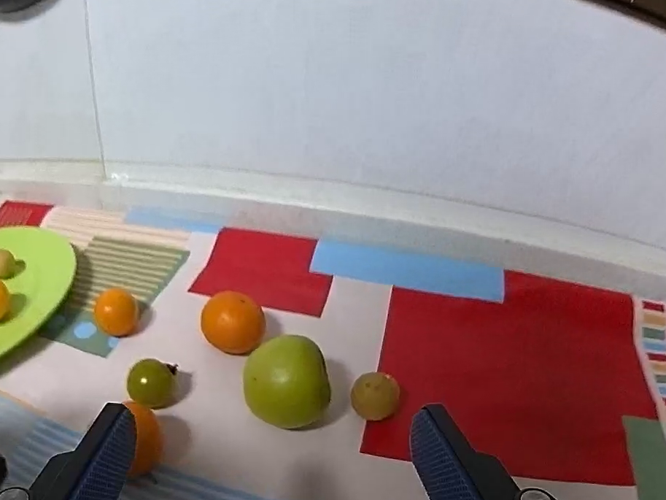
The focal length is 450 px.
From the camera, how far is the large green fruit located at (285,374)? Round it.
About 22 centimeters.
please estimate depth for the orange located at (232,317)
Round it.
Approximately 27 centimeters.
Before I pick it up, is the orange located at (232,317) wider than 2 centimeters? Yes or no?
Yes.
the large green fruit located at (285,374), width
Round it.
I'd put it at 4 centimeters.
